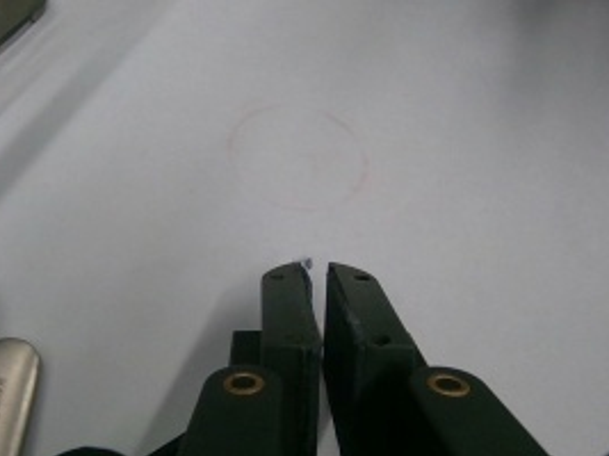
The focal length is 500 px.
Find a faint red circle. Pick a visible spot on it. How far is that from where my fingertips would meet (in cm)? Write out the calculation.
Where the fingertips would meet: pixel (313, 306), depth ≈ 11.4 cm
Faint red circle: pixel (297, 158), depth ≈ 14.1 cm
Ahead = object depth - fingertip depth = 14.1 - 11.4 = 2.7 cm
Right of the fingertips ≈ -0.2 cm
Down from the fingertips ≈ -4.0 cm
Total distance = √(ahead² + right² + down²) = √(2.7² + (-0.2)² + (-4.0)²) = 4.8 cm
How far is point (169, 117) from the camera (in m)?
0.143
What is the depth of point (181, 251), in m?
0.121
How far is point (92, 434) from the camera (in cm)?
9.8
